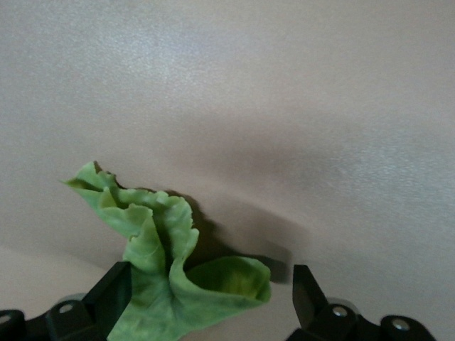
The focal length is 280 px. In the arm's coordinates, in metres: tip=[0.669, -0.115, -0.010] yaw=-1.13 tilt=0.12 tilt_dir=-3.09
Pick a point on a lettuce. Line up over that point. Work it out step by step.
Lettuce: at (166, 273)
Where the gripper would land: (212, 277)
Error right in the picture: about -0.021 m
Error up in the picture: about 0.013 m
Picture right, in the arm's axes = (cos(yaw), sin(yaw)) = (cos(-1.13), sin(-1.13)) = (0.427, -0.904)
Picture up, in the arm's axes = (-sin(yaw), cos(yaw)) = (0.904, 0.427)
Move = error right * picture right + error up * picture up = -0.021 * (0.427, -0.904) + 0.013 * (0.904, 0.427) = (0.003, 0.025) m
New position = tip + move = (0.669, -0.115) + (0.003, 0.025) = (0.672, -0.090) m
Distance to move = sqrt(0.003^2 + 0.025^2) = 0.025 m
Lined up to begin with (within 0.02 m)? 0.025 >= 0.02, so no
